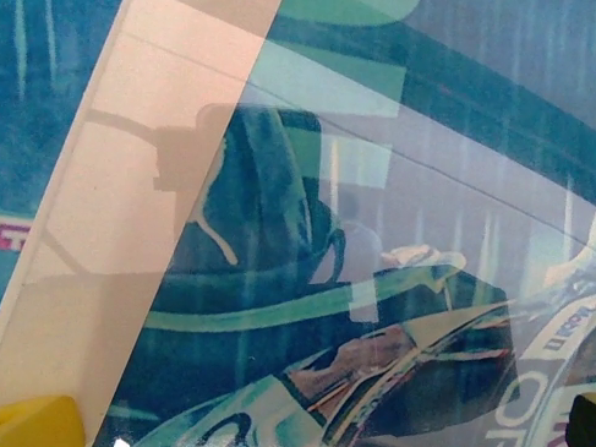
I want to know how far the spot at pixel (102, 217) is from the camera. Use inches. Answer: 3.6 in
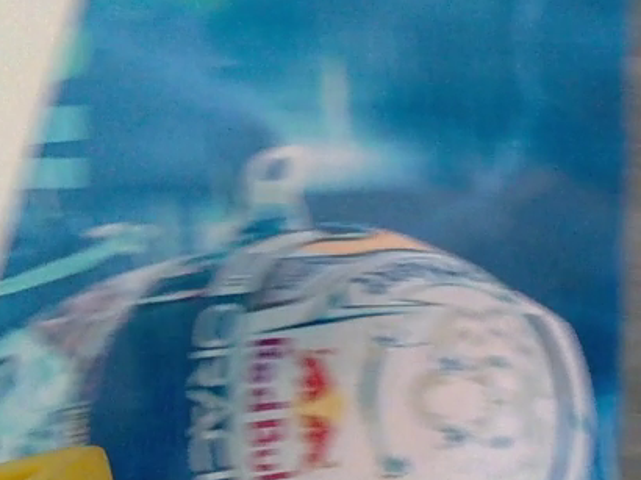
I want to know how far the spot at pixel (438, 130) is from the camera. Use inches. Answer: 7.9 in
